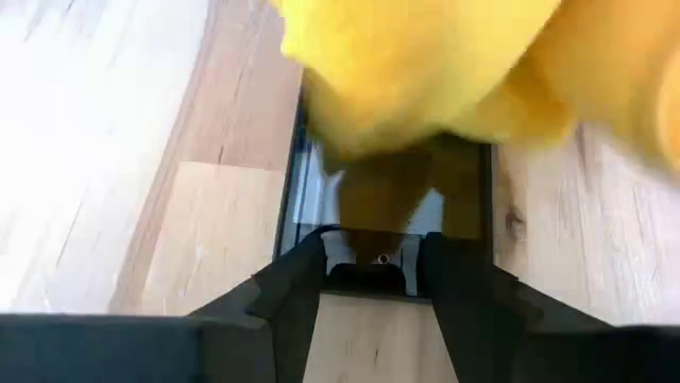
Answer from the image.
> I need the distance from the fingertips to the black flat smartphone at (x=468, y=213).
Roughly 0.041 m.
